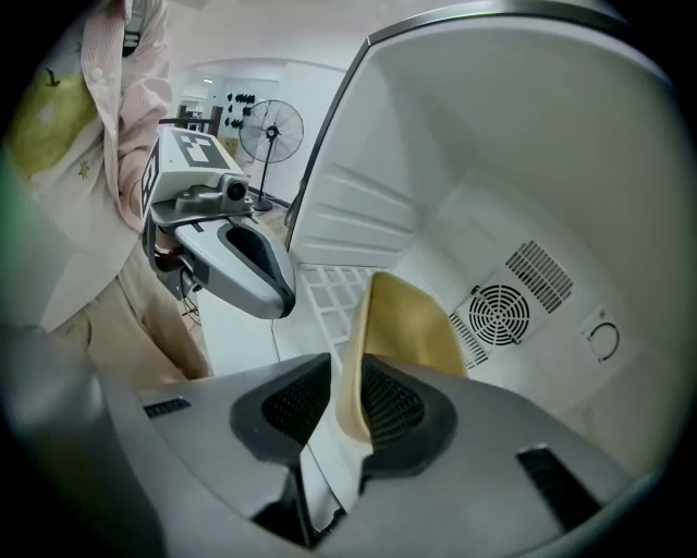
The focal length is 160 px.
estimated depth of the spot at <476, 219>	7.6 inches
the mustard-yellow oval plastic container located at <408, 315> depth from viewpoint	7.1 inches
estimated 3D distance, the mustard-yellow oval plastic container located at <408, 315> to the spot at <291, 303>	5.2 inches
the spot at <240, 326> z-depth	12.7 inches
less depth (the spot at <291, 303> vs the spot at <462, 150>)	the spot at <291, 303>
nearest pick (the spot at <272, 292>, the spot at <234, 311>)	the spot at <272, 292>
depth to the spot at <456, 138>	5.5 inches
